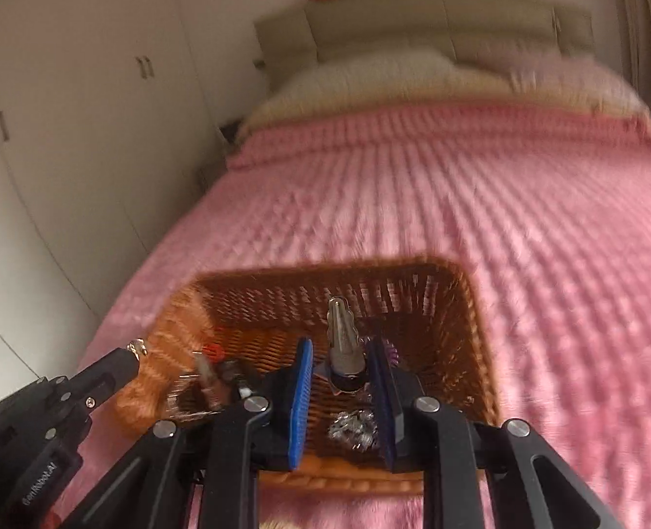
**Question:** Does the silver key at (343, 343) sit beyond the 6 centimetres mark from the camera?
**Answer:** yep

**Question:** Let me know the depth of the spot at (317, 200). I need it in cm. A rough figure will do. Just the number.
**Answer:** 53

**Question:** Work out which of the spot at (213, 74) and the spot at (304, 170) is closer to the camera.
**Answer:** spot at (304, 170)

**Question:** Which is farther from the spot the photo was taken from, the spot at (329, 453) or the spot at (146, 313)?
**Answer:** spot at (146, 313)

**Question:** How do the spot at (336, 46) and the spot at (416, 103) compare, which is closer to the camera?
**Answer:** spot at (416, 103)

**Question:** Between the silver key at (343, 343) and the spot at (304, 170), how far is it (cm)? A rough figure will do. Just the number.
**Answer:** 61

